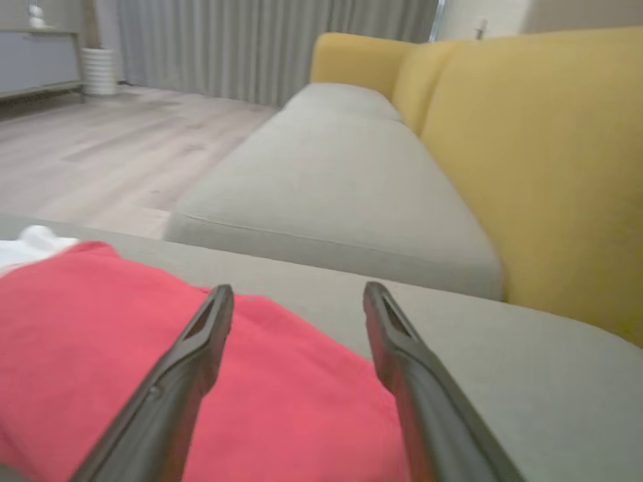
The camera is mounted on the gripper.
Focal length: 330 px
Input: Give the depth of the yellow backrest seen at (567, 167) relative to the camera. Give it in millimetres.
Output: 507
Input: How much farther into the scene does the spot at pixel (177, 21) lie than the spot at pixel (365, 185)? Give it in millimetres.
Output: 2453
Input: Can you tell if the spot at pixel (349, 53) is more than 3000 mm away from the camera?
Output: No.
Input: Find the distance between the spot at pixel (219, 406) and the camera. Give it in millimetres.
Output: 185
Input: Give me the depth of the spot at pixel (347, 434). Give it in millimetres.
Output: 182
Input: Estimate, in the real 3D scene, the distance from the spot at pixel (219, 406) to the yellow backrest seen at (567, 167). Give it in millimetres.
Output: 564
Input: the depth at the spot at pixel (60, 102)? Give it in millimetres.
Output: 2378
